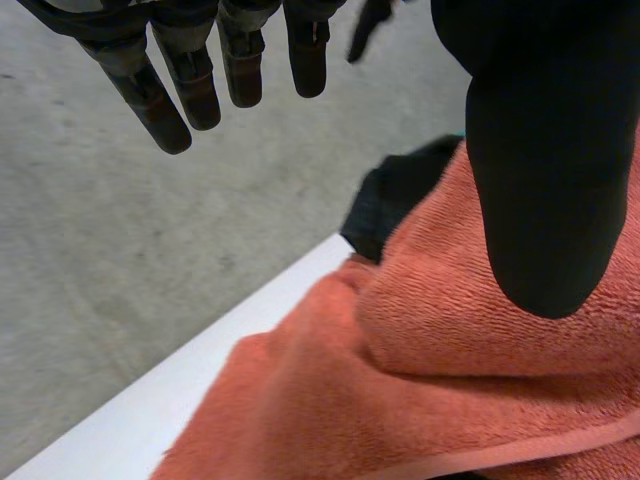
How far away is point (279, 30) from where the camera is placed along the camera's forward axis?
752 mm

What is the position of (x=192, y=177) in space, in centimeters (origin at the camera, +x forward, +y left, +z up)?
(63.0, 20.6, 10.6)

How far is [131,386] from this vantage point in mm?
552

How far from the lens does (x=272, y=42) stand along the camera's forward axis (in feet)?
2.431

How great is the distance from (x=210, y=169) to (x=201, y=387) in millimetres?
350

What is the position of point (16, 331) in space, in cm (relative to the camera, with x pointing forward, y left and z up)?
(47.9, 37.5, -10.9)

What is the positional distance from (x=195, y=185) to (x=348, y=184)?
13.33 inches

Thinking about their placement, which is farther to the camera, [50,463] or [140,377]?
[140,377]

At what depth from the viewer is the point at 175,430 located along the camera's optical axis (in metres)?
0.409

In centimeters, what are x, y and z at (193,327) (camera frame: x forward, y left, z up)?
(61.8, 20.1, -13.3)

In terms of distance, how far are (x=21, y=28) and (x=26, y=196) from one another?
0.217 metres

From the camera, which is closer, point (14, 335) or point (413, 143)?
point (14, 335)

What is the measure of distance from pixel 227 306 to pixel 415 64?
0.791 metres

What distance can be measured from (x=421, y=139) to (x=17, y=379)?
0.943 m

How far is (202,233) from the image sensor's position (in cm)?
63.6

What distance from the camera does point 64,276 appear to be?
514 mm

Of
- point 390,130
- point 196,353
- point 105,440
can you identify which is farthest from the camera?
point 390,130

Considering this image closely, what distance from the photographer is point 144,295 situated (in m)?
0.576

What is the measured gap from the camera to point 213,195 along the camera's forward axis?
65.1 centimetres

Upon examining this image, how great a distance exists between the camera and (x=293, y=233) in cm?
74.9

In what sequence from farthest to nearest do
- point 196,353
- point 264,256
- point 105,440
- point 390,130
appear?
point 390,130, point 264,256, point 196,353, point 105,440

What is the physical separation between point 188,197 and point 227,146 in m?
0.116
